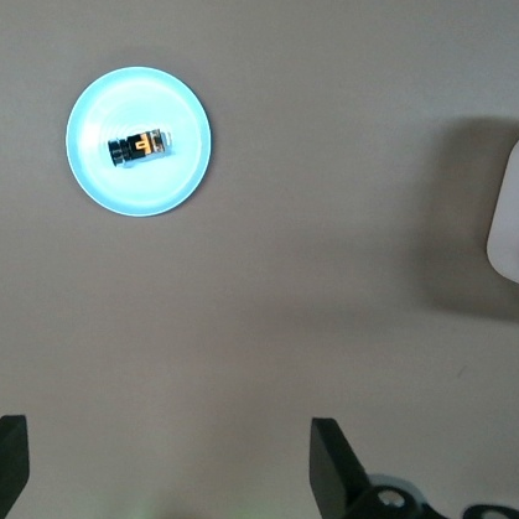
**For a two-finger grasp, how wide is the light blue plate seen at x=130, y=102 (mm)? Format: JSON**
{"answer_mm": 184}

